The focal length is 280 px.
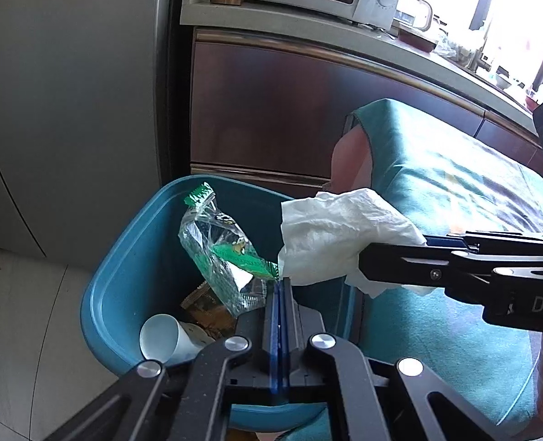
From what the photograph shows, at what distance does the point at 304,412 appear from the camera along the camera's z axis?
0.139 metres

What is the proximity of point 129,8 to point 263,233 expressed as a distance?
15.91 inches

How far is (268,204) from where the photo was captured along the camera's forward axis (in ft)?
0.893

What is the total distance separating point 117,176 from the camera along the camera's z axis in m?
0.543

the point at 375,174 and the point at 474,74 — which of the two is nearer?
the point at 375,174

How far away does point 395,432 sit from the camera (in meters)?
0.054

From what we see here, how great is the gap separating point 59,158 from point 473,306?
734mm

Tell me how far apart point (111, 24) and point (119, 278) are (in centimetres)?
40.1

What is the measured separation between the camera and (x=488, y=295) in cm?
7.5

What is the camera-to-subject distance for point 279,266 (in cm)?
14.1

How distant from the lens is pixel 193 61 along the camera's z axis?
1.538 feet

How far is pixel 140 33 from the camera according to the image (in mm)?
336

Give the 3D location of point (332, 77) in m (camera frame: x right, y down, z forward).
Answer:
(0.122, -0.286, 0.498)

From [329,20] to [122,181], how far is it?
1.920 feet

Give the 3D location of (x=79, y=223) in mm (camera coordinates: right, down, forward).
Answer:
(-529, 11, 641)

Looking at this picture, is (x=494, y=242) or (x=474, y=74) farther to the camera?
(x=474, y=74)

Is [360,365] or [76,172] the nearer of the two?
[360,365]

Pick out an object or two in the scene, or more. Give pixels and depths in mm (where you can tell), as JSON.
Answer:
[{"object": "white paper cup", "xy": [165, 337], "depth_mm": 245}, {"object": "clear crinkled wrapper", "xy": [219, 257]}, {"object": "blue bin", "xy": [115, 284], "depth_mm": 197}]
